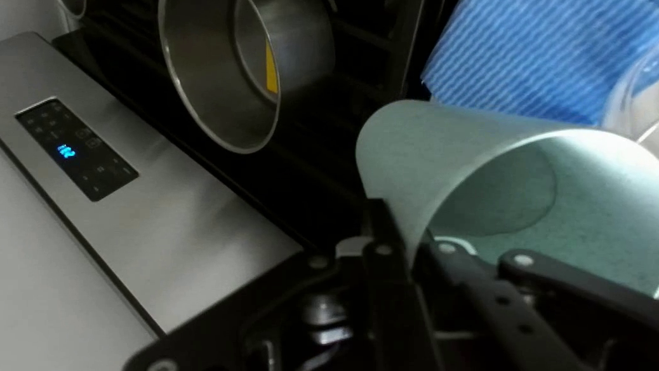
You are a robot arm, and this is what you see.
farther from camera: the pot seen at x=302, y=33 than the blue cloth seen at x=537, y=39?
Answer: Yes
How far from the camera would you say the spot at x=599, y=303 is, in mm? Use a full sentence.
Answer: In camera coordinates, the spot at x=599, y=303 has a depth of 106 mm.
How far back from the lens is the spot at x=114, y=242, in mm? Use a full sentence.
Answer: The spot at x=114, y=242 lies at roughly 540 mm from the camera.
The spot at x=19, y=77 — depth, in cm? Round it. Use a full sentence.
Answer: From where the picture was taken, the spot at x=19, y=77 is about 83 cm away.
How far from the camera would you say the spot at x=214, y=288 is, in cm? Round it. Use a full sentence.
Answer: The spot at x=214, y=288 appears at a camera distance of 50 cm.
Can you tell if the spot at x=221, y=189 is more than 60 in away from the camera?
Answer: No
